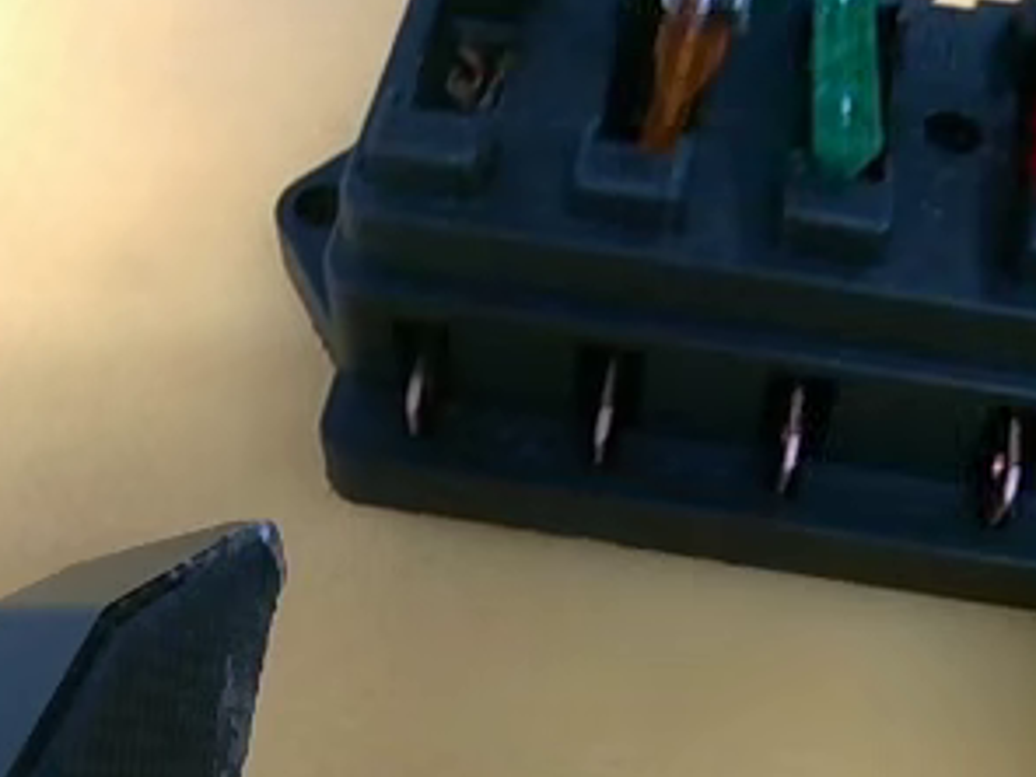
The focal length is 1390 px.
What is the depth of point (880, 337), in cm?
10.9
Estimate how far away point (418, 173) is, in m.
0.10
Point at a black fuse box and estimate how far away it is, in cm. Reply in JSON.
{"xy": [925, 376], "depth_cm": 10.9}
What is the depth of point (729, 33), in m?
0.10
